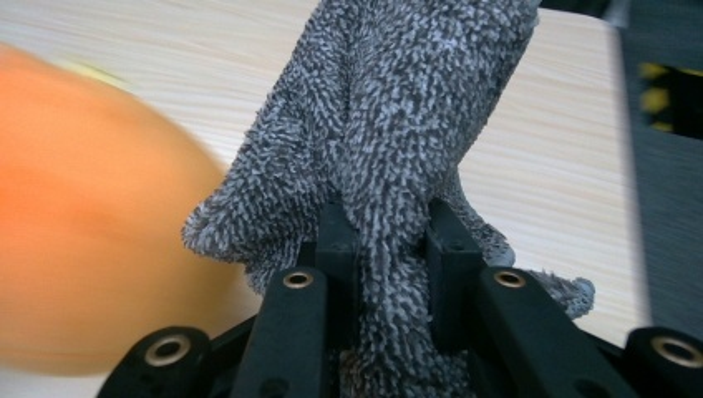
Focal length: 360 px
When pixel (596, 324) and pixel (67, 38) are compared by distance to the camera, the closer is pixel (596, 324).
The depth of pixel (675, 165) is 1.008 meters.
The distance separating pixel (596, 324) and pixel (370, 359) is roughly 0.209 meters.
